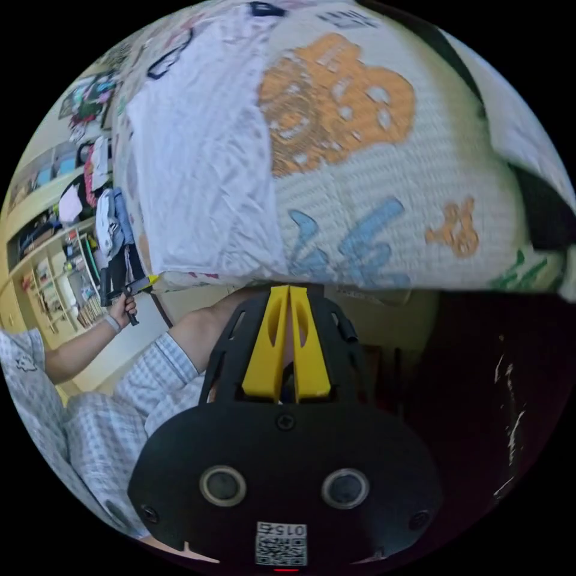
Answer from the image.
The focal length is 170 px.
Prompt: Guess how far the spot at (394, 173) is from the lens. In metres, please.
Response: 0.084 metres

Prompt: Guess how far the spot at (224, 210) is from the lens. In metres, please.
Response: 0.170 metres

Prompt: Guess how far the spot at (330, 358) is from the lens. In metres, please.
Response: 0.070 metres

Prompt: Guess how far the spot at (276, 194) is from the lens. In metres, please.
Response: 0.133 metres

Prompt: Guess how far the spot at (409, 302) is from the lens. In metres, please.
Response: 0.478 metres

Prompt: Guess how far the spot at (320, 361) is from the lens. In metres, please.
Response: 0.069 metres

